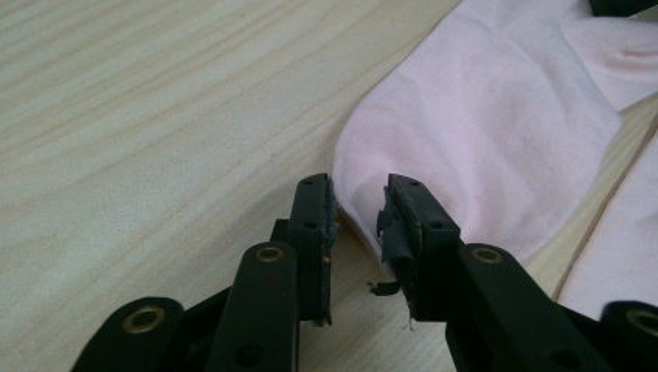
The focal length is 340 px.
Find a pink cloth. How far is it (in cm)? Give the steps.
Position in the image: (489, 120)
Endpoints: (404, 61), (588, 187)
Apparent size = sqrt((588 - 404)^2 + (187 - 61)^2) = 223 px
Real size ≈ 8.6 cm
Distance from the camera = focal length * real size / apparent size = 340 * 8.6 / 223 = 13.1 cm
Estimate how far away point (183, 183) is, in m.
0.11
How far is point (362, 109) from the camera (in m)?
0.12
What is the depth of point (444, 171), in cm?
10.6
